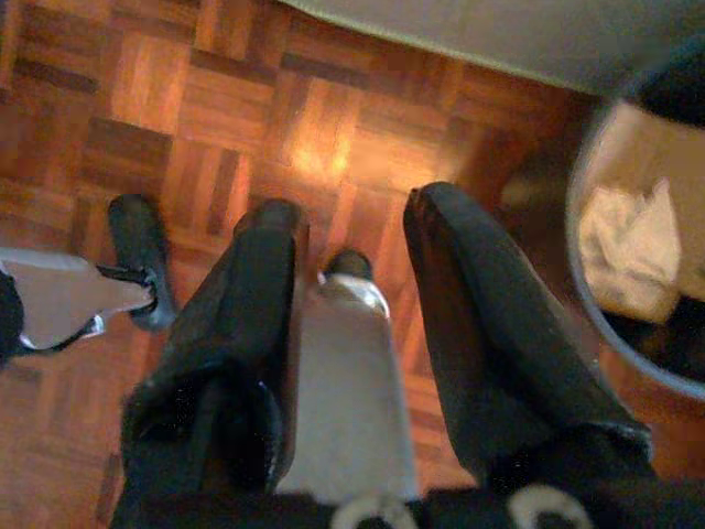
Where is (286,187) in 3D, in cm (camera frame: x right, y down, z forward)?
(-9.3, -10.4, 64.2)

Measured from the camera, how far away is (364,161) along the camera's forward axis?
0.636 metres

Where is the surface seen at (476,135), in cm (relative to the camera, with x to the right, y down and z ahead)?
(17.4, -17.6, 62.6)

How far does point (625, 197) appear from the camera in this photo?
1.611 feet

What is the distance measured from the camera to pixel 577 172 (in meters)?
0.359

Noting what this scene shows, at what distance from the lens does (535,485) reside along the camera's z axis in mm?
81

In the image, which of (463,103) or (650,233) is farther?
(463,103)

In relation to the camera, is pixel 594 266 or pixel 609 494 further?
pixel 594 266

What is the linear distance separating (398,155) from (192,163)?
0.963 ft

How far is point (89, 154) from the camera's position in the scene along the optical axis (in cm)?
63.6

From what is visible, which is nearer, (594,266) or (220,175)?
(594,266)

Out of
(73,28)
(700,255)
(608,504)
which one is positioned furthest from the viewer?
(73,28)

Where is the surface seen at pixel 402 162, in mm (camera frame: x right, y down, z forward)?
(72, -139, 635)

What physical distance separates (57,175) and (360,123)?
1.443ft

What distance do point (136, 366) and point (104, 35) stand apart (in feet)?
1.554

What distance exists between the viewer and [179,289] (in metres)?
0.667

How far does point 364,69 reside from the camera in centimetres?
61.4

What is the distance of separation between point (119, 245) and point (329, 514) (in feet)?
2.118

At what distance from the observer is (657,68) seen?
1.159 feet

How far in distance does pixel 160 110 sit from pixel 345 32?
279 mm

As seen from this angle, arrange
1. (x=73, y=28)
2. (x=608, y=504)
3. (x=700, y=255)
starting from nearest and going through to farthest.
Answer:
(x=608, y=504), (x=700, y=255), (x=73, y=28)

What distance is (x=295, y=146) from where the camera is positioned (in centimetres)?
63.2

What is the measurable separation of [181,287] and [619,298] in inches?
22.82
